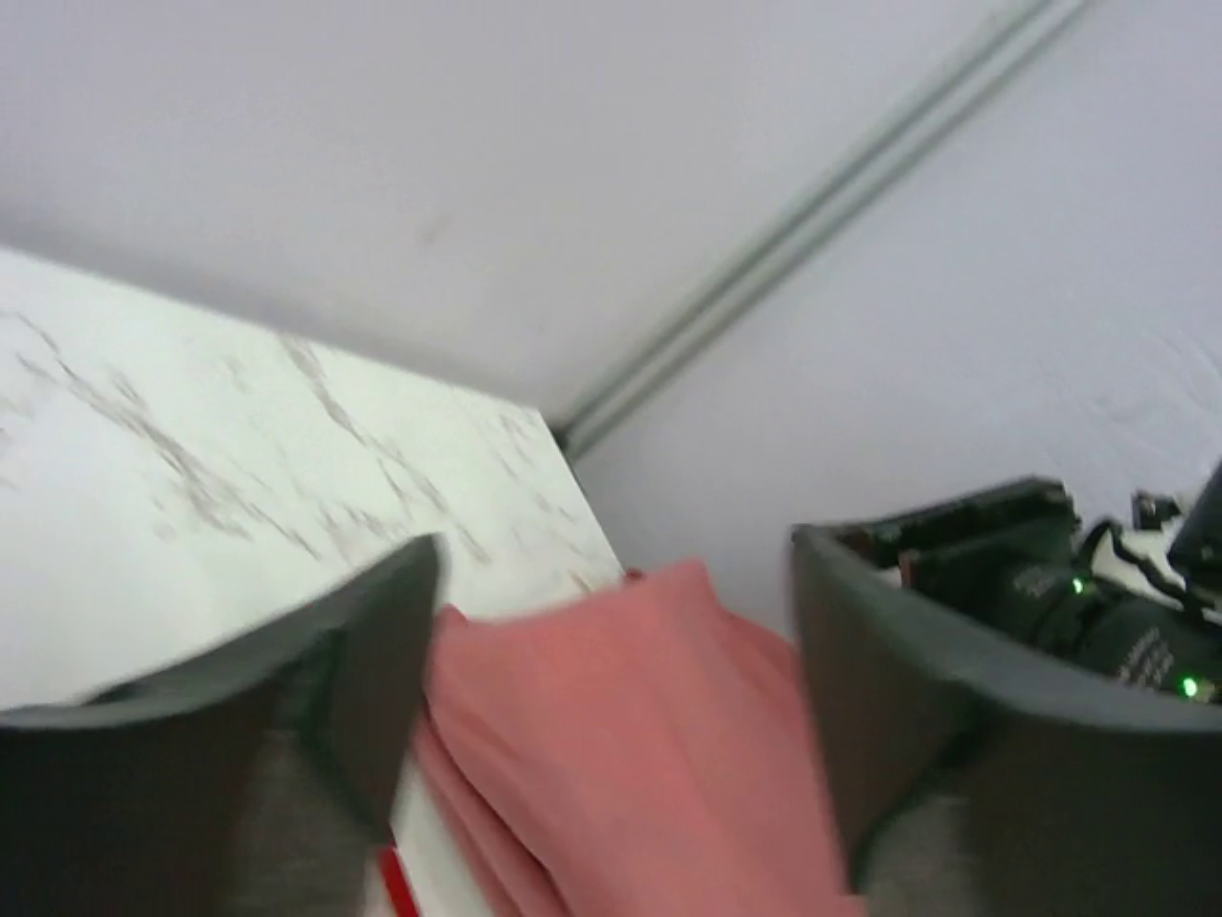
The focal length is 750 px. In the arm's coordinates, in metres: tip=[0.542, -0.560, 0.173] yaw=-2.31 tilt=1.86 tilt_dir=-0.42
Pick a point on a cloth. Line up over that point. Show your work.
Cloth: at (617, 753)
Going straight down, the gripper lands at: (214, 881)
Gap right in the image: about 0.081 m
Gap up in the image: about 0.054 m
Image right, in the arm's axes = (cos(yaw), sin(yaw)) = (cos(-2.31), sin(-2.31)) = (-0.674, -0.739)
Image up, in the arm's axes = (-sin(yaw), cos(yaw)) = (0.739, -0.674)
Move = gap right * image right + gap up * image up = 0.081 * (-0.674, -0.739) + 0.054 * (0.739, -0.674) = (-0.015, -0.096) m
Target = tip + move = (0.542, -0.560) + (-0.015, -0.096) = (0.527, -0.656) m
Distance to move = sqrt((-0.015)^2 + (-0.096)^2) = 0.097 m
Lined up already (within 0.02 m)? 0.097 >= 0.02, so no
